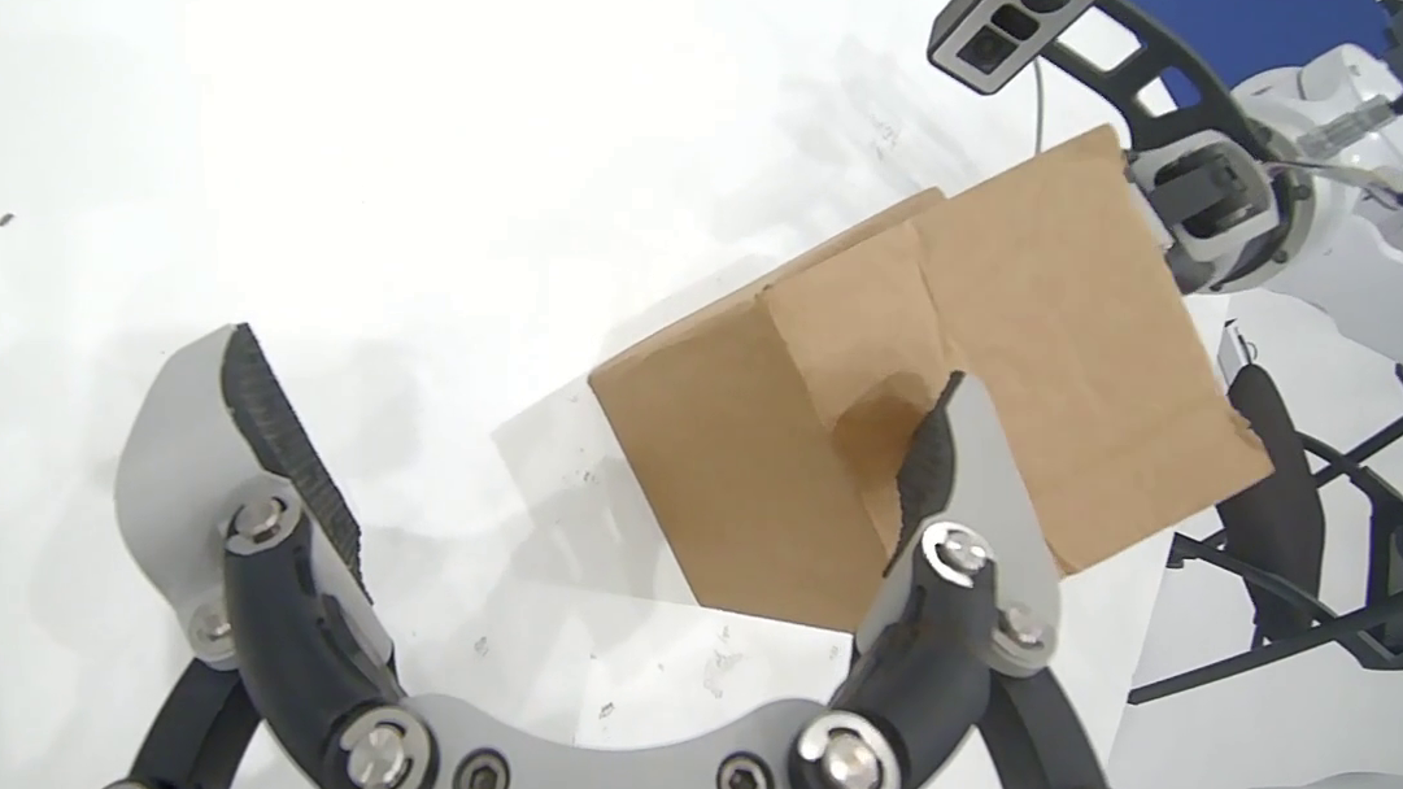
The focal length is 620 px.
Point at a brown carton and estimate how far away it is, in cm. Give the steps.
Position in the image: (762, 421)
Edges: (672, 543), (1177, 294)
Size in pixels = √((1177 − 672)² + (543 − 294)²) = 563 px
True size ≈ 13.6 cm
Distance from the camera = focal length × true size / size in pixels = 620 × 13.6 / 563 = 15.0 cm
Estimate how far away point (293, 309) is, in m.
0.16
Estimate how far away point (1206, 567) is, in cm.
166.3
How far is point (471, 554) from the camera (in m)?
0.16
